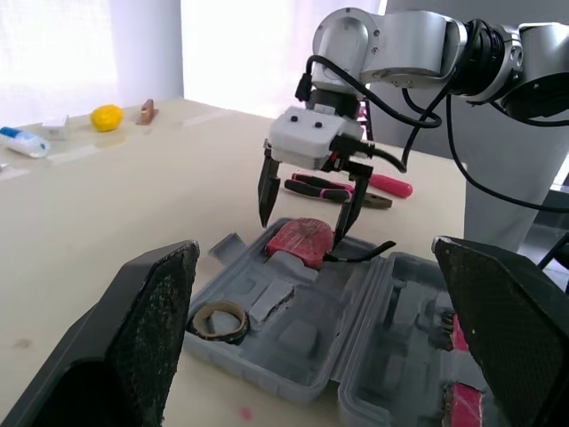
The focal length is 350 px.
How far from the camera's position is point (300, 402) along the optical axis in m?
0.222

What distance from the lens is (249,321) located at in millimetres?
264

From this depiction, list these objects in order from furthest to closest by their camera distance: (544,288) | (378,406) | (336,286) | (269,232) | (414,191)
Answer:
1. (414,191)
2. (269,232)
3. (336,286)
4. (378,406)
5. (544,288)

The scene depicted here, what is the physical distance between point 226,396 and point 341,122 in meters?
0.213

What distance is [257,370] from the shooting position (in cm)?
23.0

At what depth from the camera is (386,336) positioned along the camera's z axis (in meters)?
0.265

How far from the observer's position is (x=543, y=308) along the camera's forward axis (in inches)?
2.40

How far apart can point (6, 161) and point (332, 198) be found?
481 mm

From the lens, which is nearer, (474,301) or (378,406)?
(474,301)

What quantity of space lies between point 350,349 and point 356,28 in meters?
0.250

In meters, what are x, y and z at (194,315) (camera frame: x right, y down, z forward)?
(-0.070, 0.076, 0.264)

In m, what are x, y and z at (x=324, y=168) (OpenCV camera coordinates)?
(0.033, -0.041, 0.312)

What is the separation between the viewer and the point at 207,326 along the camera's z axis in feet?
0.849

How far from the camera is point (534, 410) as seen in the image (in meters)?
0.063

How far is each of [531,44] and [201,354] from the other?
1.203ft

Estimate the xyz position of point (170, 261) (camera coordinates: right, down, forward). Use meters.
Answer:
(-0.027, 0.011, 0.080)

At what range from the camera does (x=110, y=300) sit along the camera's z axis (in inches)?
2.53

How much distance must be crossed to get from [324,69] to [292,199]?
8.75 inches

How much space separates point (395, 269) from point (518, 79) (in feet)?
0.668

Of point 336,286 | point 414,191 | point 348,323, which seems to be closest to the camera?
point 348,323

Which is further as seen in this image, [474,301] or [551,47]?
[551,47]

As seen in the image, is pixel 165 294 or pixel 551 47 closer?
pixel 165 294

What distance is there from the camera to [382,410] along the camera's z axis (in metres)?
0.206
